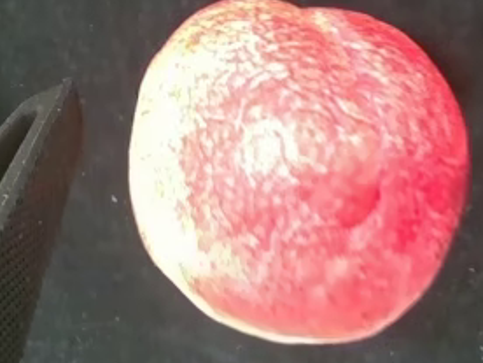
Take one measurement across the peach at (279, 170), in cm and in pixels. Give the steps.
True size ≈ 5.6 cm
Opposite edges: (129, 147), (467, 199)
Size in pixels = √((467 − 129)² + (199 − 147)²) = 342 px
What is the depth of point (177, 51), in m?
0.094
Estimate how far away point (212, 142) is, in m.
0.083
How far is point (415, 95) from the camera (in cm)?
9.0
